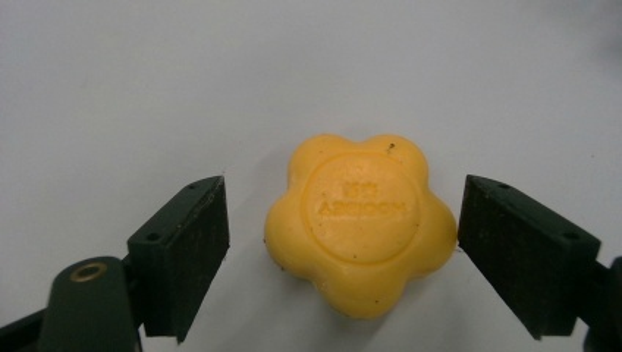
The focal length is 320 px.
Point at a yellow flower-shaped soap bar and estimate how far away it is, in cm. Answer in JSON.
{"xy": [361, 225], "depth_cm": 10.0}
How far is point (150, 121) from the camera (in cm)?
15.7
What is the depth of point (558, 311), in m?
0.065
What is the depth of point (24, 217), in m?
0.139
